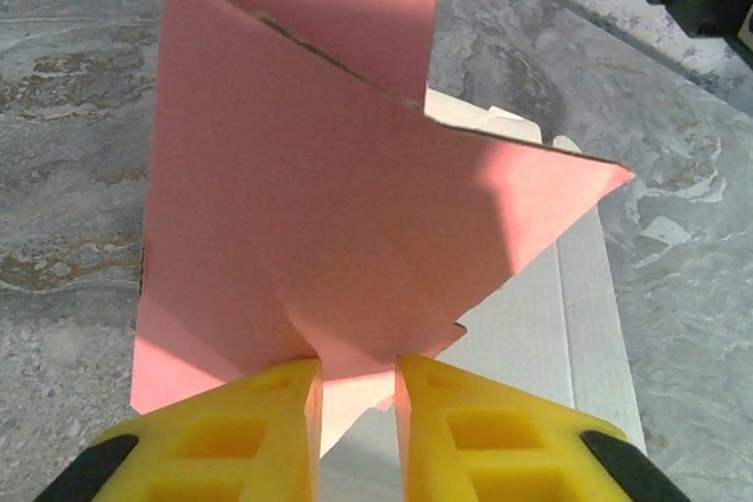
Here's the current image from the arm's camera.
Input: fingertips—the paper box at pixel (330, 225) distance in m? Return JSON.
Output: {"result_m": 0.038}
